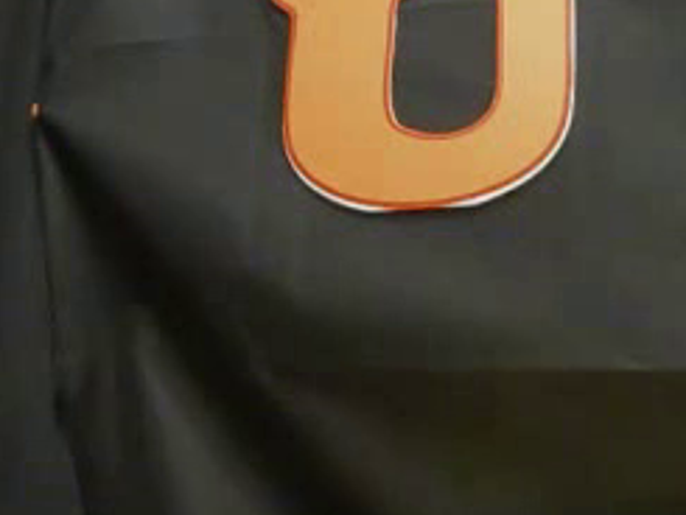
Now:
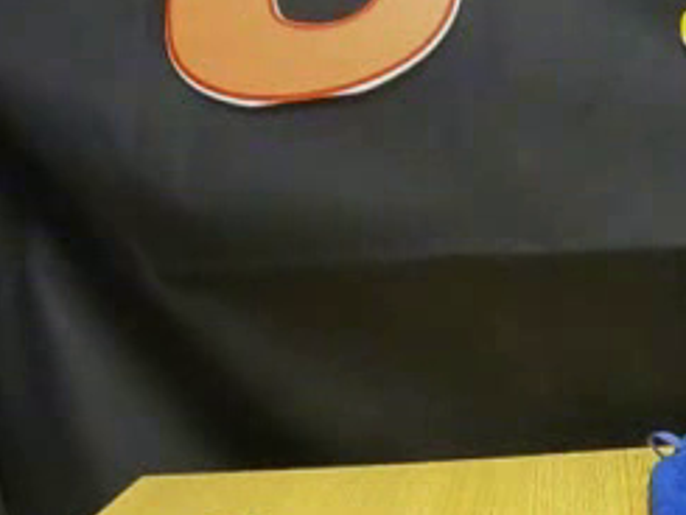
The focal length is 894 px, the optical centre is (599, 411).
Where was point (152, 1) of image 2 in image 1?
[269, 96]
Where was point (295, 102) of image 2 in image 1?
[410, 209]
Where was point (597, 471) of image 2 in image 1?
out of view
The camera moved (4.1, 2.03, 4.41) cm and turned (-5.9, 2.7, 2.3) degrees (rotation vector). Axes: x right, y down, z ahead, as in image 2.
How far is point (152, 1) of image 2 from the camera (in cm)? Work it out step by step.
In image 1: (269, 96)
Lens distortion: too large to triangulate
Depth ≈ 62.7 cm
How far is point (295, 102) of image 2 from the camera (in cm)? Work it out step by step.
In image 1: (410, 209)
Lens distortion: too large to triangulate
Depth ≈ 64.4 cm
